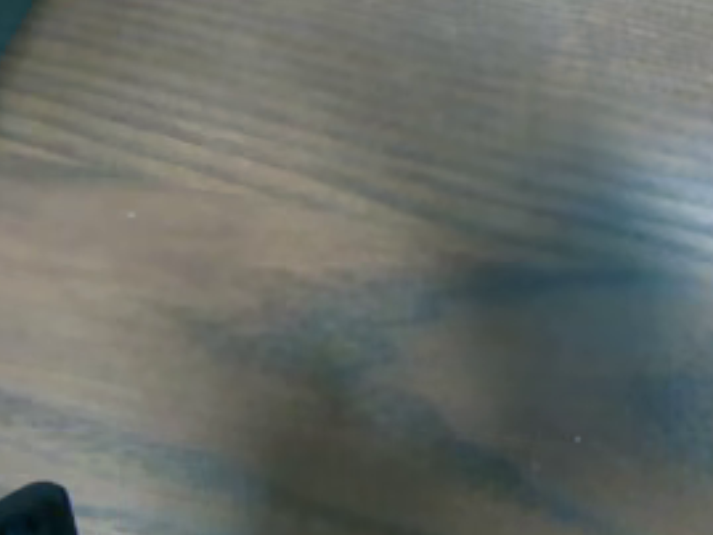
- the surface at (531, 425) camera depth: 21.7 centimetres.
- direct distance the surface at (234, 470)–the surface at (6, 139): 11.6 centimetres.
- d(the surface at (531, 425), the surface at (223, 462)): 7.7 centimetres.
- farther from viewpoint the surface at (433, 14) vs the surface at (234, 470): The surface at (433, 14).
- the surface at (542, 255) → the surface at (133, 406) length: 11.3 centimetres.
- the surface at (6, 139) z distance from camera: 25.5 centimetres.
